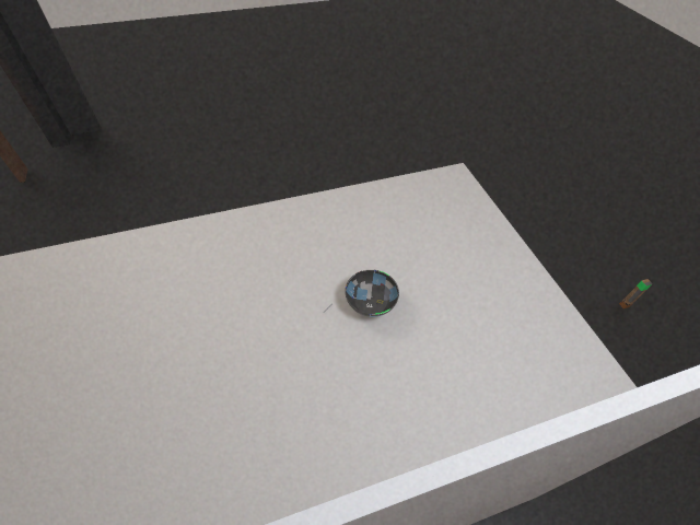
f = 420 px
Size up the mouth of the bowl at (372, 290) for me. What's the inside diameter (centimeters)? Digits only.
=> 14
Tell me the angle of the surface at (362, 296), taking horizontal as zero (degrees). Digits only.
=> 1
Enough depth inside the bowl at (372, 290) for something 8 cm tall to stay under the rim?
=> No
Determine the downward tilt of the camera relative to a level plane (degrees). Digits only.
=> 51
